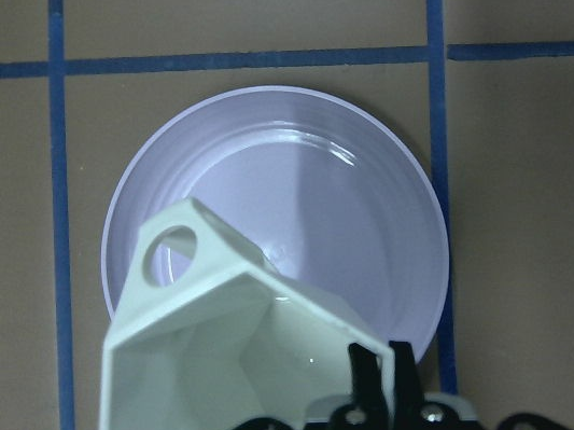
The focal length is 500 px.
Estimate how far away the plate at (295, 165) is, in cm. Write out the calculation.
Real size ≈ 18.9 cm
Edge pixels: (116, 188), (446, 236)
Size in pixels = sqrt((446 - 116)^2 + (236 - 188)^2) = 333 px
Distance = focal length * real size / size in pixels = 500 * 18.9 / 333 = 28.4 cm
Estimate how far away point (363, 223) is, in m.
0.300
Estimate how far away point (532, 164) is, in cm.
30.1
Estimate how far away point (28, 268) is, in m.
0.314
